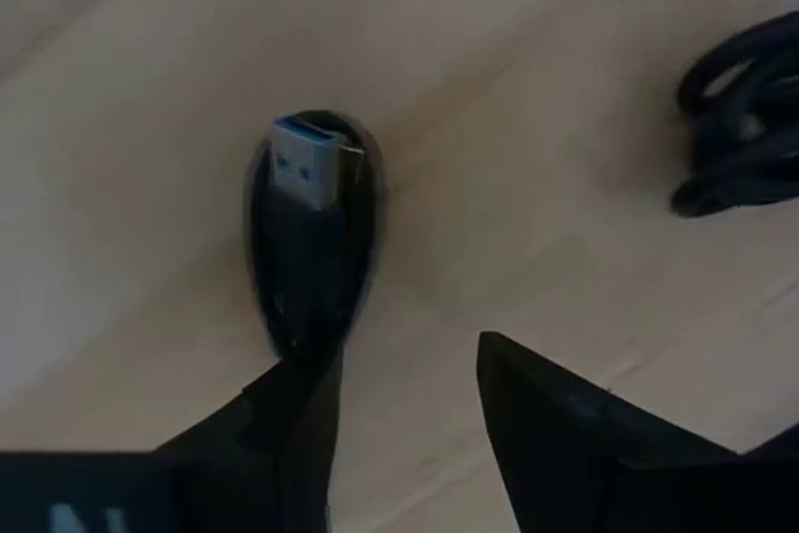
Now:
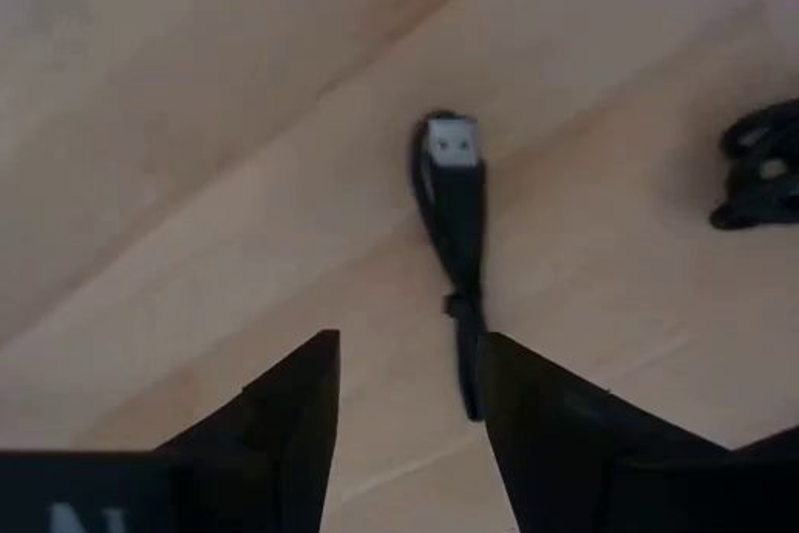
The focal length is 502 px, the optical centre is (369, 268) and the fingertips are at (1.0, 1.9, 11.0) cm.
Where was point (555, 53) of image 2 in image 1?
out of view
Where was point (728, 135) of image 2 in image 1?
[686, 83]
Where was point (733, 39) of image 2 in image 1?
out of view
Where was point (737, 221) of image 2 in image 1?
[707, 204]
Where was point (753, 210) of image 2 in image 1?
[728, 188]
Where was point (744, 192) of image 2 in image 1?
[713, 163]
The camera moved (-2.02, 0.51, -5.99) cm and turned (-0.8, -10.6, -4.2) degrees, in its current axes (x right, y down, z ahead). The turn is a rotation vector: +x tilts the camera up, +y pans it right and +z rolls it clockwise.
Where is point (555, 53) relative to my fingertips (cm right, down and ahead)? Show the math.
Match in image 1: out of view, so can't triangulate
Depth by eye ≈ 15.4 cm
Right of the camera = (x − centre x) × depth / focal length = (555 − 369) × 15.4 / 502 = 5.7 cm
Down from the camera = (y − centre y) × depth / focal length = (53 − 268) × 15.4 / 502 = -6.6 cm
From the fingertips = (right, down, depth) − fingertips = (5.7, -6.6, 15.4) − (1.0, 1.9, 11.0) = (4.7, -8.5, 4.4) cm
Between the fingers? no
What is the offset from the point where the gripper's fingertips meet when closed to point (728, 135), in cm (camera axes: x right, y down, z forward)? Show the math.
Match in image 1: (686, 83)
Lens distortion: small
Corrected for the turn = (686, 83) rotated by (0.8, 10.6, 4.2) degrees = (854, 77)
Parallax in x = 854 − 728 = 126 px
Pixels from centre = 854 − 369 = 485 px
Depth = (focal length × move right − pixels from centre × move ahead) / parallax = (502 × (-2.02) − 485 × (-5.99)) / 126 = (-1014.04 − (-2905.15)) / 126 = 1891.11 / 126 = 15.0 cm
Right of the camera ≈ 10.9 cm
Down from the camera ≈ -4.1 cm
From the fingertips = (right, down, depth) − fingertips = (10.9, -4.1, 15.0) − (1.0, 1.9, 11.0) = (9.9, -6.0, 4.0) cm
Between the fingers? no
